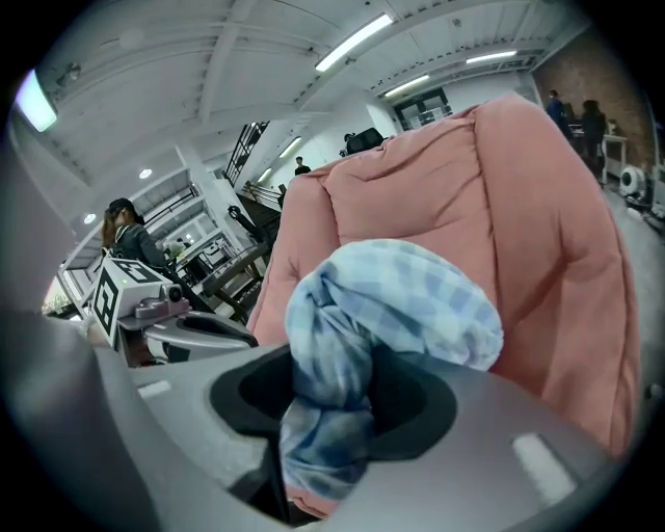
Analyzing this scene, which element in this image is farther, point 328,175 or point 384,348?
point 328,175

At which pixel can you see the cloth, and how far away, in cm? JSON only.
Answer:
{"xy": [383, 301], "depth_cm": 7.8}

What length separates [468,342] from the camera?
0.06m

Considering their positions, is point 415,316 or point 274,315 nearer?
point 415,316

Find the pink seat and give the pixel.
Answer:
(540, 238)

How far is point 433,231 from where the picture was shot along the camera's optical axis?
0.29 metres

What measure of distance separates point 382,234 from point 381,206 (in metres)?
0.06

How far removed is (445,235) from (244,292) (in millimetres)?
1817

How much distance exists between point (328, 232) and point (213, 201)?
217.8cm

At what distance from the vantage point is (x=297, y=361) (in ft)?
0.25

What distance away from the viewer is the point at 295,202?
1.363 feet

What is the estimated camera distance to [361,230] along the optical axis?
0.37 meters

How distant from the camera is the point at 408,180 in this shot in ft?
0.89

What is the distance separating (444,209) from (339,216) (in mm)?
247

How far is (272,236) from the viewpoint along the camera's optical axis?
2.25 metres

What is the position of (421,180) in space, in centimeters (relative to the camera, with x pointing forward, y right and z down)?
(25.8, 17.0, -16.9)

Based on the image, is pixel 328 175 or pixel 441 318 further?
pixel 328 175

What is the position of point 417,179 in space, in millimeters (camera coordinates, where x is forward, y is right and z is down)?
(262, 163, -173)

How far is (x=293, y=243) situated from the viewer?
39.1cm
